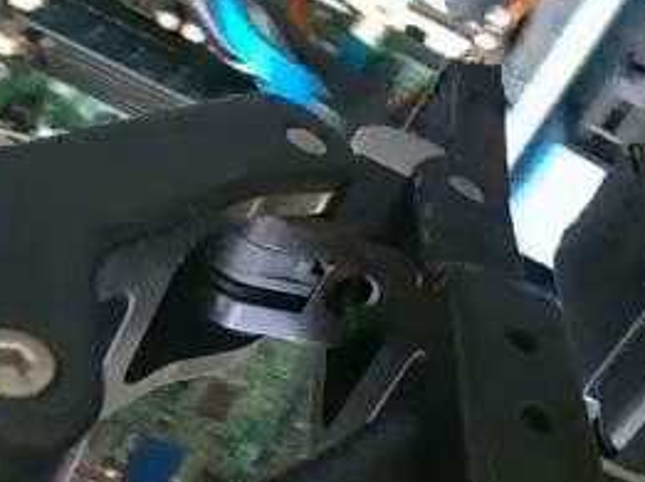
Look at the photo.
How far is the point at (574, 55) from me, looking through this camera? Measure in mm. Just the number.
189

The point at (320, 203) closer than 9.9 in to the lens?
Yes

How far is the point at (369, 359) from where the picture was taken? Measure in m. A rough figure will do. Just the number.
0.11

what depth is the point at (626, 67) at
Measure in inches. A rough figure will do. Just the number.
7

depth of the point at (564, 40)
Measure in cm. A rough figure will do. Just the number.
19

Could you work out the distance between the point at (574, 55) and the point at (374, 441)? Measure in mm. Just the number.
129

